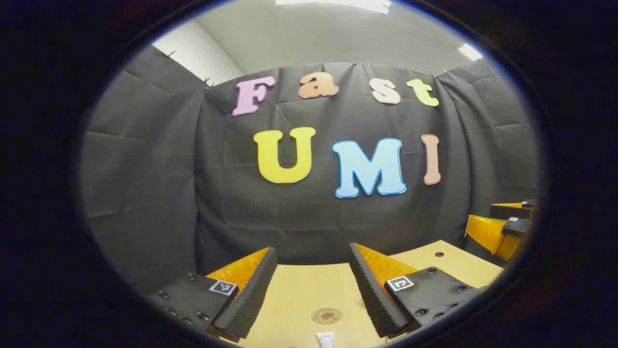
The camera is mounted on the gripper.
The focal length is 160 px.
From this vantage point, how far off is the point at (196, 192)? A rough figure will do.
About 0.80 m
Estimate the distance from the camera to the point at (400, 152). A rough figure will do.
About 0.78 m
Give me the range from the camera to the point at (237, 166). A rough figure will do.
About 0.80 m
